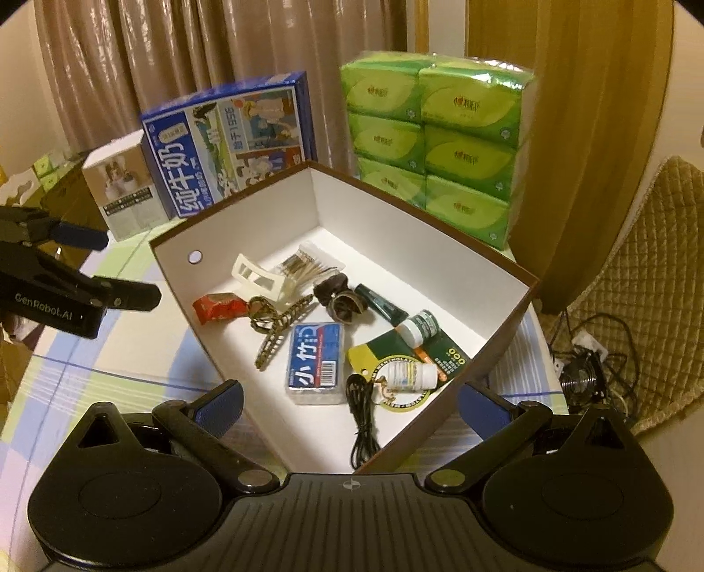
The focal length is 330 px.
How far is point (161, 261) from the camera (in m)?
0.357
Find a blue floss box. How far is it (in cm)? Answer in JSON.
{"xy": [316, 356], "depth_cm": 32.4}
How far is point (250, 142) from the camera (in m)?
0.463
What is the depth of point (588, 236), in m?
0.685
